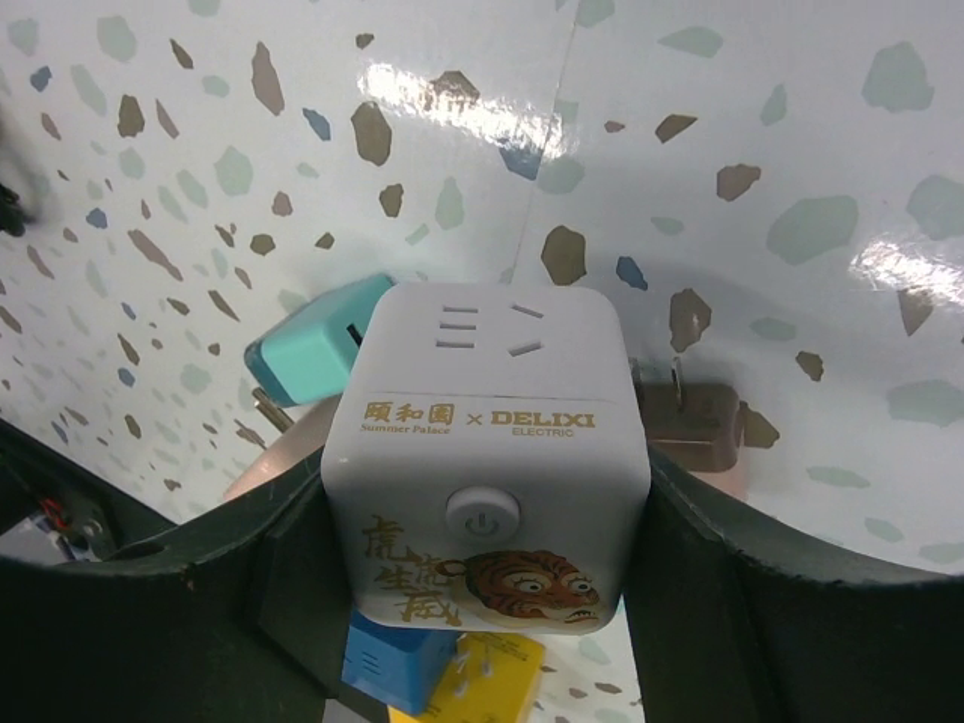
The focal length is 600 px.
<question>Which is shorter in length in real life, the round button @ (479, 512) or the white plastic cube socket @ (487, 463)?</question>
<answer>round button</answer>
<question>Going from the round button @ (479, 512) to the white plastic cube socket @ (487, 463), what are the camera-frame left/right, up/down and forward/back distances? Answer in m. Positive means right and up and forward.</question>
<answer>+0.001, +0.009, -0.003</answer>
